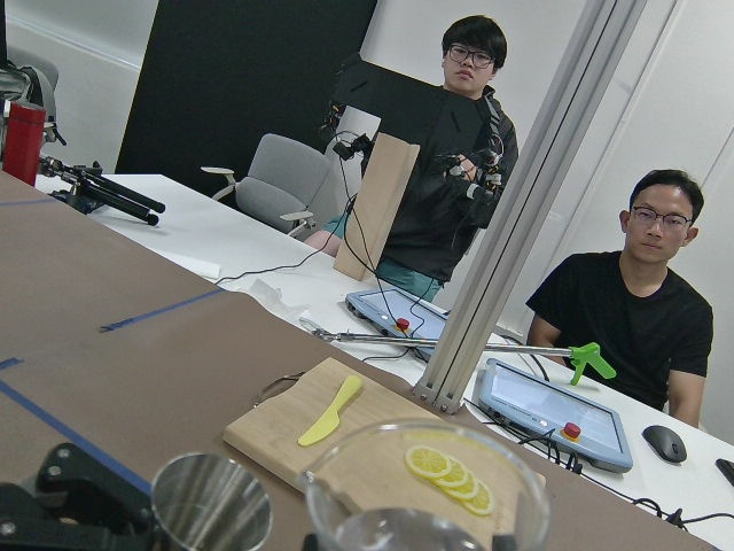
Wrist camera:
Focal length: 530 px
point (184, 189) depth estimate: 1.71 m
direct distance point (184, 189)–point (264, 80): 1.24 m
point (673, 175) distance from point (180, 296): 1.32 m
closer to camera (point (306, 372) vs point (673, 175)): point (306, 372)
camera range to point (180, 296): 0.82 m
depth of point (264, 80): 2.72 m
